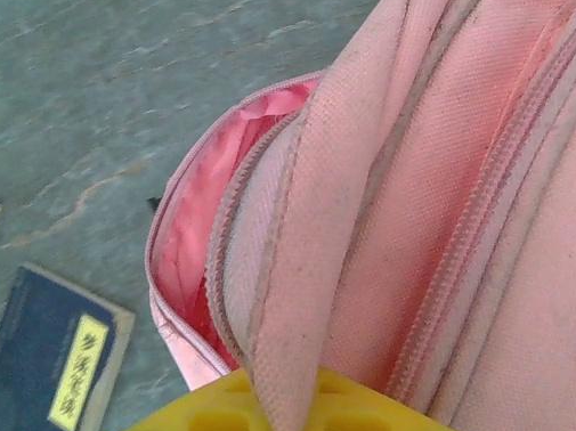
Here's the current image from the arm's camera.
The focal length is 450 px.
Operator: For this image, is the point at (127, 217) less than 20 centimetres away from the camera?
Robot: no
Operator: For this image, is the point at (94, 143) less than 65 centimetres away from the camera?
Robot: yes
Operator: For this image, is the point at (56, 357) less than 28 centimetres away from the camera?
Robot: no
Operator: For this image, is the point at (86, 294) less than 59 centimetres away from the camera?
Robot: yes
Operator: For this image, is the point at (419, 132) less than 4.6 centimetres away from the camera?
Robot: no
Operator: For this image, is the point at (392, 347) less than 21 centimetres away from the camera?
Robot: yes
